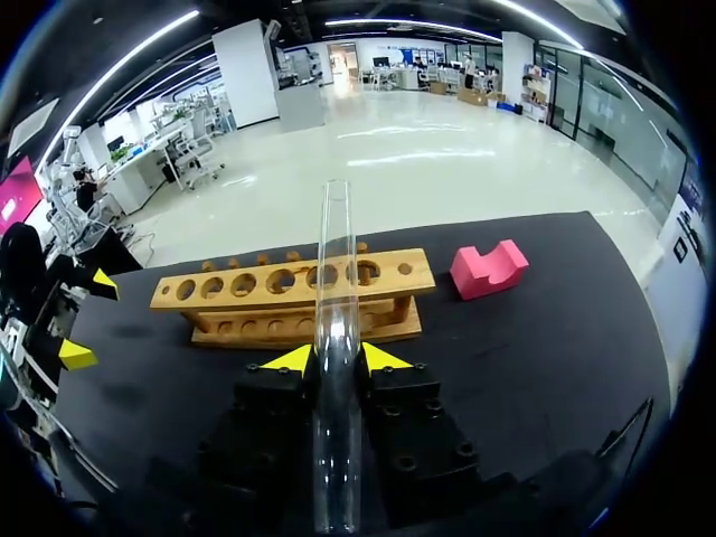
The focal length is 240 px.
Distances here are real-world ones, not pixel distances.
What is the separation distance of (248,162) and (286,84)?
76.66 inches

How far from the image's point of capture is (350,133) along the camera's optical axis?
9.413 ft

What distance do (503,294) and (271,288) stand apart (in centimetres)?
24.1

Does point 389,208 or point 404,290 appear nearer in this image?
point 404,290

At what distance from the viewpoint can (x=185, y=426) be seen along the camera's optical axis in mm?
153

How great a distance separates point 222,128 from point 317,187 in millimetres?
3862

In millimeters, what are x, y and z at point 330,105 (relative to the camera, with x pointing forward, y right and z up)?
(4072, -258, 3150)

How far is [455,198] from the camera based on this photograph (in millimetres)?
1704

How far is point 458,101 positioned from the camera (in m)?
4.181

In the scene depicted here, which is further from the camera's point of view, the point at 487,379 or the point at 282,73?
the point at 282,73

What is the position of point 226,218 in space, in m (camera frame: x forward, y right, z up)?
(1.831, -0.997, 0.357)

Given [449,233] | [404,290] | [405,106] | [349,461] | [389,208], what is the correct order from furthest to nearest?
1. [405,106]
2. [389,208]
3. [449,233]
4. [404,290]
5. [349,461]

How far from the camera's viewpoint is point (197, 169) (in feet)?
8.275

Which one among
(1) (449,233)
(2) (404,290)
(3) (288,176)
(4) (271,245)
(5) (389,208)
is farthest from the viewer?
(3) (288,176)

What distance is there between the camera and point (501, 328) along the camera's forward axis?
196 mm

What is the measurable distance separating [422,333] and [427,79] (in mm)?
6703

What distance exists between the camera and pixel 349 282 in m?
0.133

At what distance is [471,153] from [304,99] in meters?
2.461

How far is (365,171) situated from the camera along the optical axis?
209.0cm

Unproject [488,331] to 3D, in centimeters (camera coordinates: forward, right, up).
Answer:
(19.7, 14.5, -7.2)

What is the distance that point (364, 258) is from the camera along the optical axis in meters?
0.168

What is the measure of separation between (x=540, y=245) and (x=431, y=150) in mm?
2503

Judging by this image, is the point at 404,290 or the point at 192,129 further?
the point at 192,129
